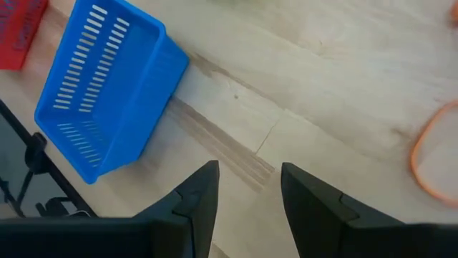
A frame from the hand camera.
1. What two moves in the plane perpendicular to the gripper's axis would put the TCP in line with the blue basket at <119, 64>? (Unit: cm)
Left: 13.6 cm; up: 3.4 cm.
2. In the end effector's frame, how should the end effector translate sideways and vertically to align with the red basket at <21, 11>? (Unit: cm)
Left: 28.9 cm; up: 9.6 cm.
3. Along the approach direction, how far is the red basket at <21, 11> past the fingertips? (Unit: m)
0.247 m.
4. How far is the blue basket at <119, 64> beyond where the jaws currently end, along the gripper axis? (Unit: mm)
175 mm.
